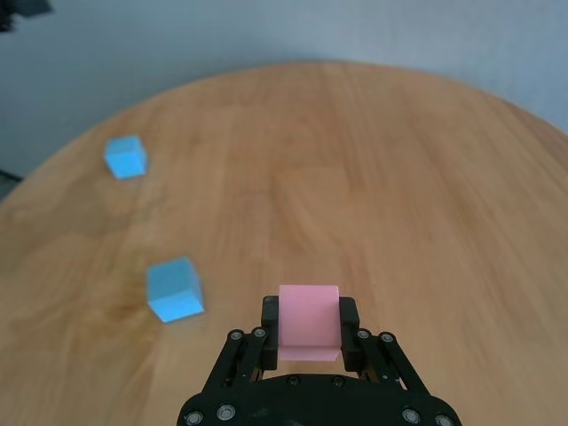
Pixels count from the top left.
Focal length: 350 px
Find out if the light blue building block at (175,287) is farther than 400 mm from the camera
Yes or no? It may not be in the frame, in which case answer "can't see it".
Answer:
No
Does the photo show a pink building block? Yes or no?
Answer:
Yes
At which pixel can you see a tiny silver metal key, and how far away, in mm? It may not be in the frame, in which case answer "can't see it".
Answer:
can't see it
Find the distance between the spot at (462,232) and the camera. Reply in plain English.
Answer:
The spot at (462,232) is at a depth of 282 mm.
